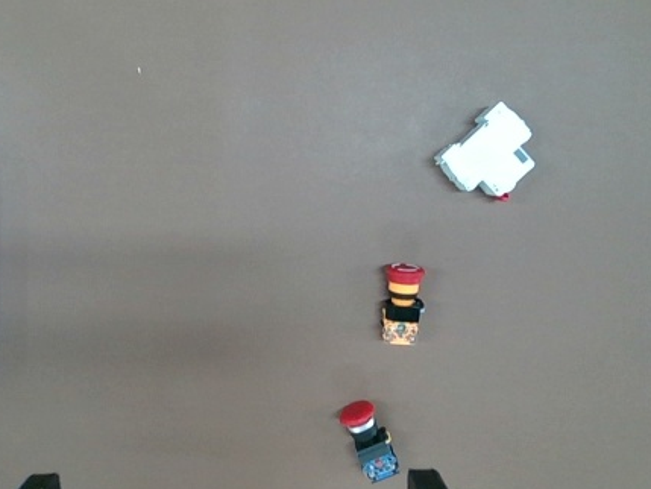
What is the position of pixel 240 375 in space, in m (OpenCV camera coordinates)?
(-0.091, 0.140, 0.616)

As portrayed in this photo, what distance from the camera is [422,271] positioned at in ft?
1.908

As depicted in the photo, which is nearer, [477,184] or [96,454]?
[477,184]

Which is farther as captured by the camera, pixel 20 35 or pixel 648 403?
pixel 648 403

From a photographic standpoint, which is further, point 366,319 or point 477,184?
point 366,319

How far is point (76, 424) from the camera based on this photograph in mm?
618

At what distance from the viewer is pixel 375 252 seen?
604mm

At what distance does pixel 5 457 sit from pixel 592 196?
2.249ft

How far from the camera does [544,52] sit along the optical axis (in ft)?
1.916

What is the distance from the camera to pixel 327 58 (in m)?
0.579

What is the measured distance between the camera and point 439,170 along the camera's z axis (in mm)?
595

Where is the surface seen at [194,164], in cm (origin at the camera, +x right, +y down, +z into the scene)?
(-13.2, -8.0, 58.7)

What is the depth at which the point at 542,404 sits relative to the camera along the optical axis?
2.061ft

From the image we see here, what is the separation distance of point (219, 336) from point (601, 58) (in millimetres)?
463

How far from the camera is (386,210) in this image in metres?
0.599

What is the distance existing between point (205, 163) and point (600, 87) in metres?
0.388

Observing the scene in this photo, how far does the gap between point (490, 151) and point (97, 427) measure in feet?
1.633

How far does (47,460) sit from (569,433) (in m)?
0.570

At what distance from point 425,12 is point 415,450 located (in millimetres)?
444

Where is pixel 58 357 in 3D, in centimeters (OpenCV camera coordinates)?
(-28.9, 12.2, 60.8)

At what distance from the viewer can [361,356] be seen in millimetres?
617
